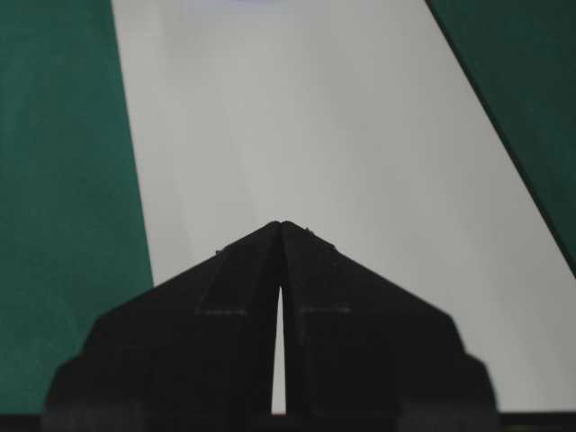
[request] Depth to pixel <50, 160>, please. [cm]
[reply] It's about 39.3 cm away.
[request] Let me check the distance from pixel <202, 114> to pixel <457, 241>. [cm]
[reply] Approximately 18.9 cm.
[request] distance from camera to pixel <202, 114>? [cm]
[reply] 40.2 cm, roughly.
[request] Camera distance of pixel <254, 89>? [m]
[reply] Roughly 0.409 m from the viewpoint.
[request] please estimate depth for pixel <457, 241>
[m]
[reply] About 0.346 m.
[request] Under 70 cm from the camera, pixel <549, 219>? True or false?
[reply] true
